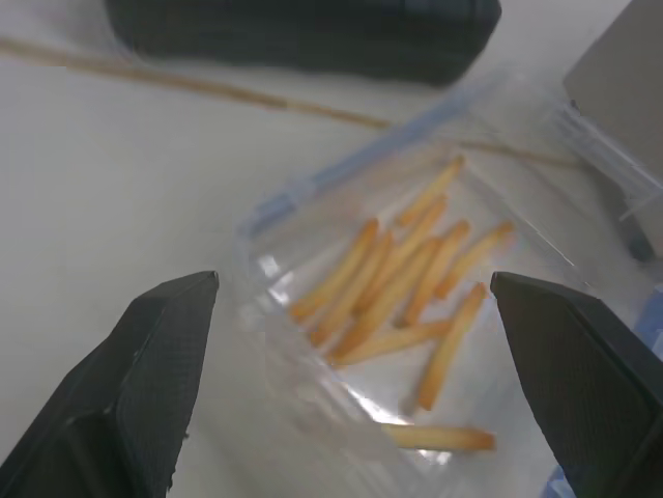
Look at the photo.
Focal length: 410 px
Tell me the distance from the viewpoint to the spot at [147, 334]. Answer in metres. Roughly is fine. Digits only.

0.07

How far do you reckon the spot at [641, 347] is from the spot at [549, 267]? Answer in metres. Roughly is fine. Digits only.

0.17

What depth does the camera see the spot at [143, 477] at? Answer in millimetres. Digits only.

62

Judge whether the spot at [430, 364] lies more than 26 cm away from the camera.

no

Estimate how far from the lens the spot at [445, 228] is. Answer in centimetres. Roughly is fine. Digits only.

21

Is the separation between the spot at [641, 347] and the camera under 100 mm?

yes

